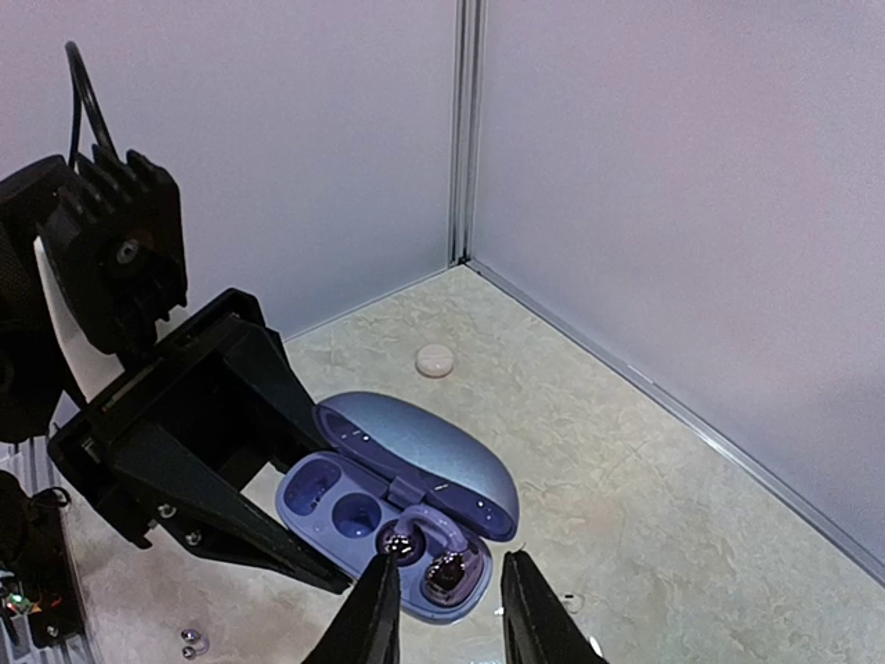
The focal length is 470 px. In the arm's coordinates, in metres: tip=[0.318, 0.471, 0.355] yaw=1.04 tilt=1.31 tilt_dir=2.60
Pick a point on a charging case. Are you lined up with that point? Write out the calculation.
Charging case: at (397, 457)
Where the gripper would land if lowered straight down: (448, 594)
Gap right in the image ~ -0.012 m
Gap up in the image ~ 0.029 m
Image right, in the arm's axes = (cos(yaw), sin(yaw)) = (cos(1.04), sin(1.04)) = (0.506, 0.862)
Image up, in the arm's axes = (-sin(yaw), cos(yaw)) = (-0.862, 0.506)
Move = gap right * image right + gap up * image up = -0.012 * (0.506, 0.862) + 0.029 * (-0.862, 0.506) = (-0.031, 0.004) m
Goal = tip + move = (0.318, 0.471) + (-0.031, 0.004) = (0.287, 0.475) m
Length of the move = sqrt((-0.031)**2 + 0.004**2) = 0.031 m
Lined up (within 0.02 m)? 0.031 >= 0.02, so no
